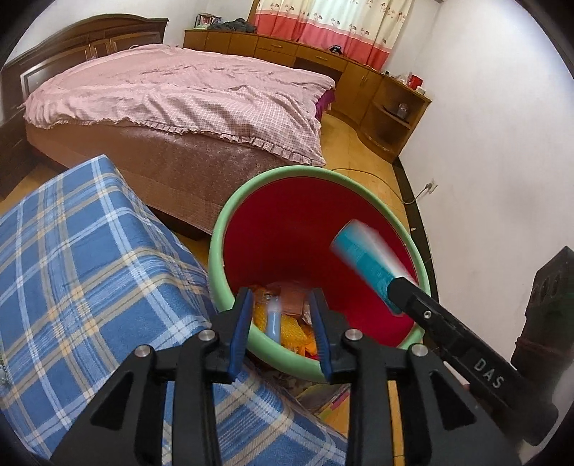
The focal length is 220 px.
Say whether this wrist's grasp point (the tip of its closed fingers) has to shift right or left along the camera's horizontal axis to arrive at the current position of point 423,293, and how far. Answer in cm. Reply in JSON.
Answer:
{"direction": "right", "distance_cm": 9.4}

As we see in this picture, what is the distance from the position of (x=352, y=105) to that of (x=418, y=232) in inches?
70.71

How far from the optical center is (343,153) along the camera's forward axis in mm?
1750

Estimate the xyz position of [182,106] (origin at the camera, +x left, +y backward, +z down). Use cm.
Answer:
(30.0, -51.7, -38.7)

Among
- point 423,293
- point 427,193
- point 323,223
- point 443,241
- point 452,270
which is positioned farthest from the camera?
point 427,193

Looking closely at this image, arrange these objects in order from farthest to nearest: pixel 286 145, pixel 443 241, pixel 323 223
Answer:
pixel 443 241, pixel 286 145, pixel 323 223

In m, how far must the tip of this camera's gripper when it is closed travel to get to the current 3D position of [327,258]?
0.230

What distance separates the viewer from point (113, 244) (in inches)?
6.65

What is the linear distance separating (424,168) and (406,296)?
1651mm

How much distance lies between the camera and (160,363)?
0.206 ft

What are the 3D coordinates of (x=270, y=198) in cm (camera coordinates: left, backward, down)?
(1.7, -26.3, -4.7)

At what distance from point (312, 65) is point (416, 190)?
194.5cm

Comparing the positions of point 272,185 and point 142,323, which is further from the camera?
point 272,185

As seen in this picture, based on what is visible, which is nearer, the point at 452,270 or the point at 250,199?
the point at 250,199

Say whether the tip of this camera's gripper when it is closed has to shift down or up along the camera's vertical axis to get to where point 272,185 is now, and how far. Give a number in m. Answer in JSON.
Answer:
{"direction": "up", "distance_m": 0.095}

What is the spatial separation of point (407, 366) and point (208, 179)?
1.985 feet

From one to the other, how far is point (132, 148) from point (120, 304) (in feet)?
2.051

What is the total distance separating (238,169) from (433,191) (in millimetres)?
1263

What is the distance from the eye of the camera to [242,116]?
499mm

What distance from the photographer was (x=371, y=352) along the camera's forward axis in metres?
0.065

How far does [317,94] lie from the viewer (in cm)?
102.2

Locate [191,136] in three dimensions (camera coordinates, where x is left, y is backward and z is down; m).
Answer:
(0.250, -0.511, -0.273)

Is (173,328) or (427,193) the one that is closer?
(173,328)

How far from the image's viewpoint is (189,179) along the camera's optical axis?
1.897 feet

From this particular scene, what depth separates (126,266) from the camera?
16.1 cm

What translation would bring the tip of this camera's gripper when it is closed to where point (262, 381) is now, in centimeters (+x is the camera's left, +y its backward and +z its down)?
(1.8, -2.0, 8.1)

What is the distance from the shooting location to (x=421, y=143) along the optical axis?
4.765 feet
